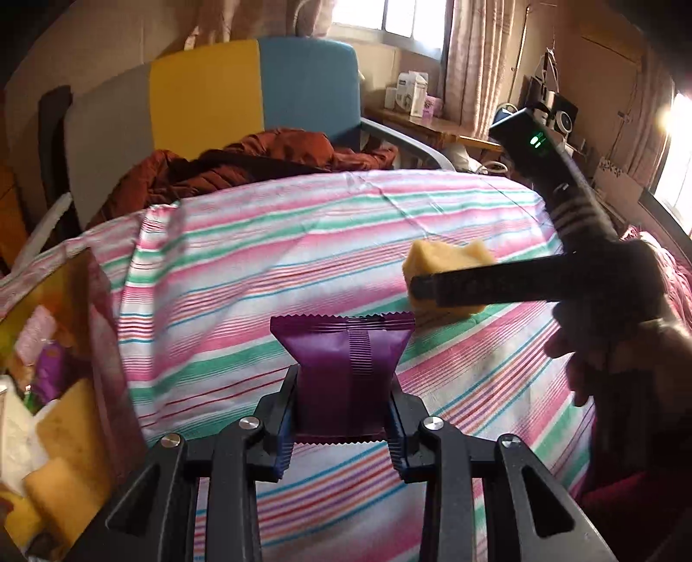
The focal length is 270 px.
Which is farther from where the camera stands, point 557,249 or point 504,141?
point 557,249

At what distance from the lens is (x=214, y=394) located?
161 millimetres

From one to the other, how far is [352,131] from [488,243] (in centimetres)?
79.7

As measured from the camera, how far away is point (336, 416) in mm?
94

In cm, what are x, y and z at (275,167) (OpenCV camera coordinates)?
(-12.2, -25.4, 44.8)

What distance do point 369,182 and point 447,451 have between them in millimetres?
424

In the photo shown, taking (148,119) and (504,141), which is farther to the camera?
(148,119)

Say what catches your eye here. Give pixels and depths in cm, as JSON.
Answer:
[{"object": "glossy purple foil snack packet", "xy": [346, 372], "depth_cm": 9.3}]

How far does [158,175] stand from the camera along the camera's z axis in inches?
16.45

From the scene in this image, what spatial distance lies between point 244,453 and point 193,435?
11.3cm

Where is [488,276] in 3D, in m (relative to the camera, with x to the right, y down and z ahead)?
(0.074, -0.013, 0.118)

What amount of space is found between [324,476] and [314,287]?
0.158 meters

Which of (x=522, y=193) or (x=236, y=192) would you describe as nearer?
(x=236, y=192)

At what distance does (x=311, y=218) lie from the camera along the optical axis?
0.313 m

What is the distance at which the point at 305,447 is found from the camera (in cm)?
14.5

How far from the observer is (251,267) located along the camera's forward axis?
247mm

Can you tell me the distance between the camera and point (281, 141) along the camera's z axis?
0.474m

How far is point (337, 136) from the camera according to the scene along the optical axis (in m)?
0.854
